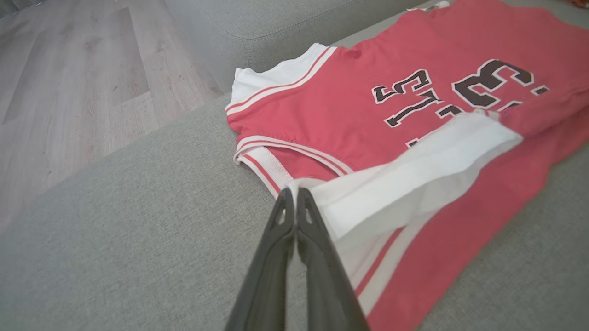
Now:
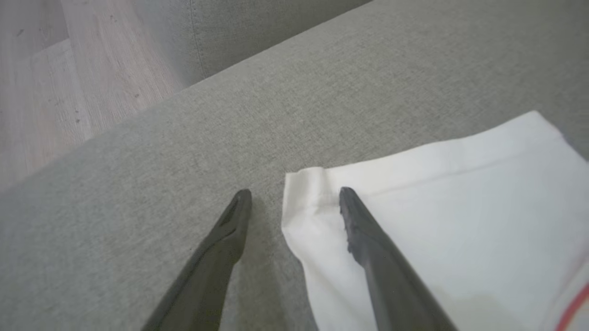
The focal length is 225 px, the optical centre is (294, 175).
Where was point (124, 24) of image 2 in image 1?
[189, 80]
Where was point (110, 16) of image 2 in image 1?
[179, 76]
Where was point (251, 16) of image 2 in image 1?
[282, 54]
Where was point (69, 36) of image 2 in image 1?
[149, 89]
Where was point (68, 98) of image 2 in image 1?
[147, 129]
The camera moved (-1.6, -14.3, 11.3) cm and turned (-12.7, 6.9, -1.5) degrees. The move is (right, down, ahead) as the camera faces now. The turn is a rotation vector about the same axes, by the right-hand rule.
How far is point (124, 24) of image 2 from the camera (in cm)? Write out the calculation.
Same point in image 1: (189, 80)
Lens distortion: too large to triangulate
Depth ≈ 66.0 cm
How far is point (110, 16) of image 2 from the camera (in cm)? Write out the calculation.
Same point in image 1: (179, 76)
Lens distortion: too large to triangulate
Depth ≈ 67.2 cm
